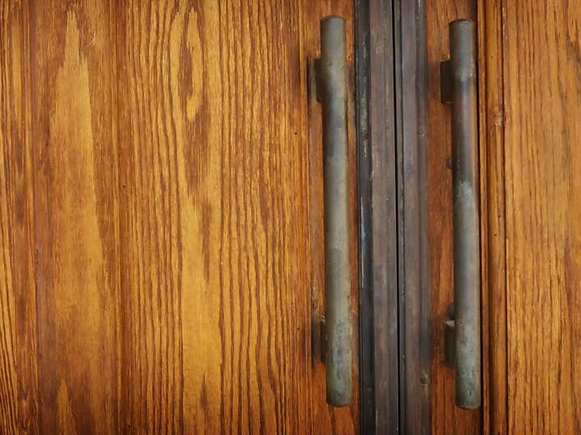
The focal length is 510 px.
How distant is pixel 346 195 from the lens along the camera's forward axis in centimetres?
49

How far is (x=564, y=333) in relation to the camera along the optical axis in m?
0.51

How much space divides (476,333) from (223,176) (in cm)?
29

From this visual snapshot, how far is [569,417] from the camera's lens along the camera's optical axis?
0.51m

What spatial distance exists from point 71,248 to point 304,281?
23cm

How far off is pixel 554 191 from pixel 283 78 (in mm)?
285

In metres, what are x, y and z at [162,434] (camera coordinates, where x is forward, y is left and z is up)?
(0.51, 0.13, -0.22)

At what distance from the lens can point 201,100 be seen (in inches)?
19.7

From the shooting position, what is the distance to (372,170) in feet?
1.65

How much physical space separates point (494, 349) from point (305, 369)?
0.19 meters

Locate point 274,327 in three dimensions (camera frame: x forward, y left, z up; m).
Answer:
(0.51, 0.02, -0.11)

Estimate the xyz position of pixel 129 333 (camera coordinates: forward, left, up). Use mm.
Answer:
(502, 162, -117)

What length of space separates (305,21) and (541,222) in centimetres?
30

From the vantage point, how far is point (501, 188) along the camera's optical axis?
505 mm

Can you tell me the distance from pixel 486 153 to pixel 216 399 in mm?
364

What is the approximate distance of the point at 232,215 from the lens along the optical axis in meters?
0.50

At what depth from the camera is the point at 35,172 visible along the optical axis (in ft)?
1.61

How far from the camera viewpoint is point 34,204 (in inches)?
19.3
